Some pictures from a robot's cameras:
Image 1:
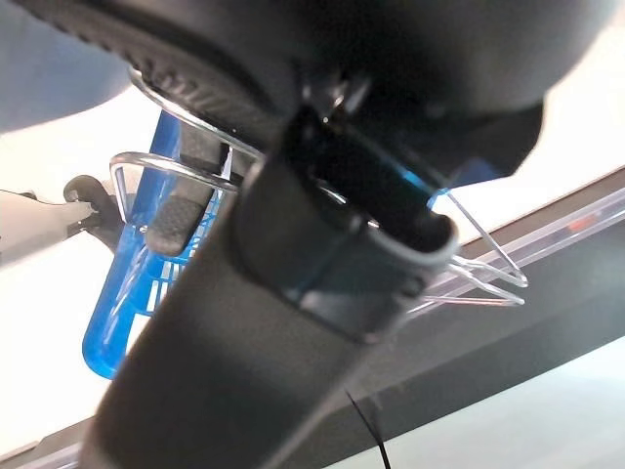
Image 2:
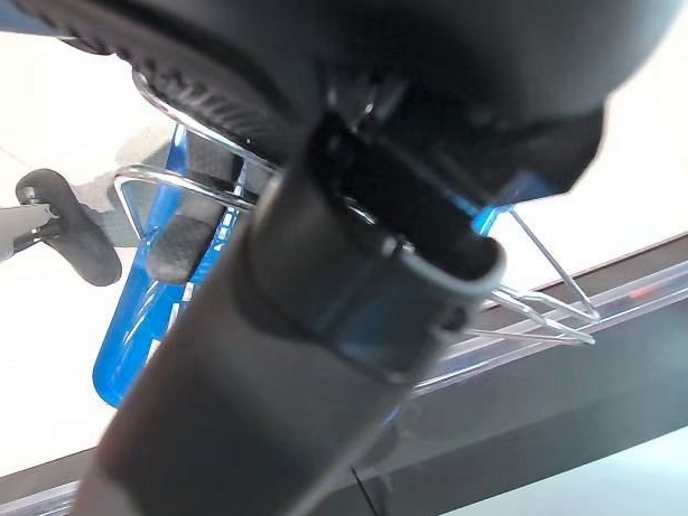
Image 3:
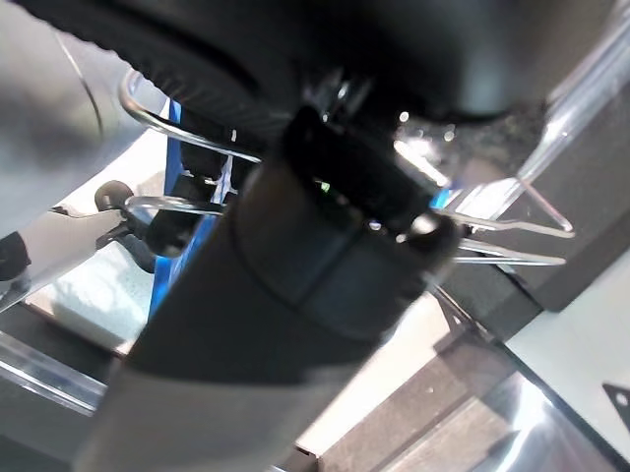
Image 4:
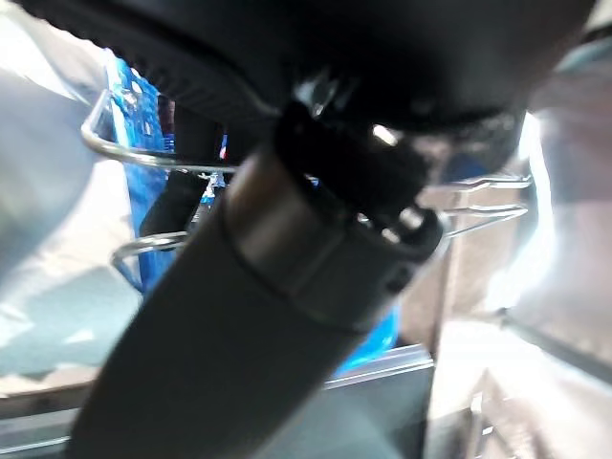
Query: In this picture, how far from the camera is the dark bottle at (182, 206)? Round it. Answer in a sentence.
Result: The dark bottle at (182, 206) appears at a camera distance of 12cm.
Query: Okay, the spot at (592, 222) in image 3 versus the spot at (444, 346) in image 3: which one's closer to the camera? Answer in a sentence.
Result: In the comparison between the spot at (592, 222) in image 3 and the spot at (444, 346) in image 3, the closer to the camera is the spot at (592, 222) in image 3.
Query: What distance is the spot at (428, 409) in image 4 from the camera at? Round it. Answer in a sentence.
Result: Seen from the camera, the spot at (428, 409) in image 4 lies at a depth of 65cm.
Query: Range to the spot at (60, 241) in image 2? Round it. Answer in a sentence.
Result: Measured from the camera, the spot at (60, 241) in image 2 is 47cm away.
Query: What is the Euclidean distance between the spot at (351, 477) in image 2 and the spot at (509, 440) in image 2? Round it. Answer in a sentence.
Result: distance from the spot at (351, 477) in image 2 to the spot at (509, 440) in image 2 is roughly 26cm
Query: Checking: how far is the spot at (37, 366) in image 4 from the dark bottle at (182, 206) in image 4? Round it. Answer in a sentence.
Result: Taking depth into account, the spot at (37, 366) in image 4 and the dark bottle at (182, 206) in image 4 are 57cm apart.
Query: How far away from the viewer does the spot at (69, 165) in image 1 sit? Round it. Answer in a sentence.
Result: Seen from the camera, the spot at (69, 165) in image 1 lies at a depth of 51cm.
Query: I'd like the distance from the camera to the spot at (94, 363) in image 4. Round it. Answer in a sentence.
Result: From where the picture was taken, the spot at (94, 363) in image 4 is about 50cm away.
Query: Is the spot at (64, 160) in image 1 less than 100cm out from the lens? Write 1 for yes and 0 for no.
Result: 1
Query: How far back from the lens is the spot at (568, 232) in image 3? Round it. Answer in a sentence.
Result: The spot at (568, 232) in image 3 sits 45cm from the camera.
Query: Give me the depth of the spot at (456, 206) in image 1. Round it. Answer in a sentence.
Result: Looking through the camera, the spot at (456, 206) in image 1 is about 59cm away.
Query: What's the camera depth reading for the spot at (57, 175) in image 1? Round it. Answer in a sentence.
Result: The depth at the spot at (57, 175) in image 1 is 52cm.
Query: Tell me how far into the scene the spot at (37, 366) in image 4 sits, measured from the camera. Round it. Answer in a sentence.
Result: From where the picture was taken, the spot at (37, 366) in image 4 is about 47cm away.
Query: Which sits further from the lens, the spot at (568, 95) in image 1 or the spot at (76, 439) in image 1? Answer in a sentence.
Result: Out of the spot at (76, 439) in image 1 and the spot at (568, 95) in image 1, the one further from the camera is the spot at (76, 439) in image 1.
